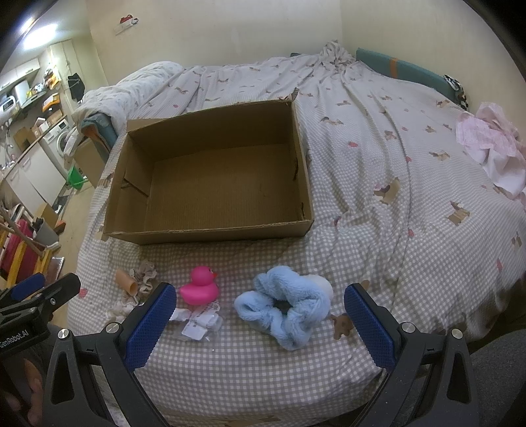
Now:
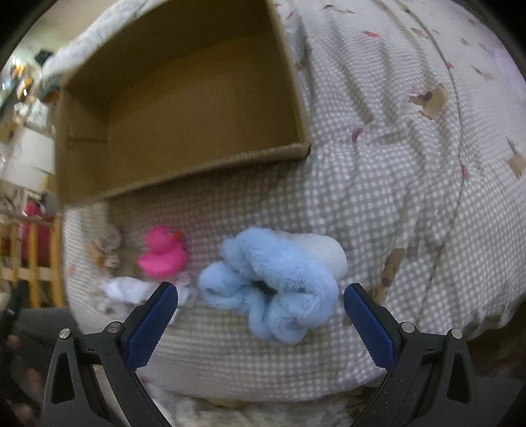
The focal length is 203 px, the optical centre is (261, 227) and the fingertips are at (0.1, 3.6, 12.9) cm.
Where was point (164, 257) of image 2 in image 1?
[203, 288]
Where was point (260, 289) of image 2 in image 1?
[279, 309]
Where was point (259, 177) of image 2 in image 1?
[275, 244]
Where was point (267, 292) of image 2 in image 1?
[283, 309]
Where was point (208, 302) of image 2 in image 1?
[240, 316]
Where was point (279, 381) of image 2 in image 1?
[289, 385]
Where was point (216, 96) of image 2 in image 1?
[245, 185]
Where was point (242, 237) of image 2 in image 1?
[272, 270]
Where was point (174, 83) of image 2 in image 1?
[214, 167]
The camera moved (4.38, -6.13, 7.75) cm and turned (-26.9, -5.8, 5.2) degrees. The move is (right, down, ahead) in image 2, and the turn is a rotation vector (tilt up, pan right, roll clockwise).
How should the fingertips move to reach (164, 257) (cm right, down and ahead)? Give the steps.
In image 1: (203, 288)
Lens distortion: too large to triangulate
Depth ≈ 16.2 cm
Right of the camera ≈ -8.5 cm
Down from the camera ≈ 2.6 cm
From the fingertips = (right, down, depth) - fingertips = (-8.5, 2.6, 16.2) - (0.1, 3.6, 12.9) = (-8.6, -1.0, 3.3) cm
Between the fingers? no
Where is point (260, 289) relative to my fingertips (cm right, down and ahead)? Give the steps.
In image 1: (279, 309)
Lens distortion: small
Corrected for the turn = (279, 309) rotated by (26.9, 5.8, -5.2) degrees = (301, 207)
Disparity in y = 207 - 289 = -82 px
Pixels from centre = 207 - 227 = -20 px
Depth = (focal length * move down - pixels from centre * move ahead) / disparity = (203 * (-6.13) - (-20) * 7.75) / (-82) = (-1244.39 - (-155)) / (-82) = -1089.39 / (-82) = 13.3 cm
Right of the camera ≈ 0.0 cm
Down from the camera ≈ 4.2 cm
From the fingertips = (right, down, depth) - fingertips = (0.0, 4.2, 13.3) - (0.1, 3.6, 12.9) = (-0.1, 0.6, 0.4) cm
Between the fingers? yes
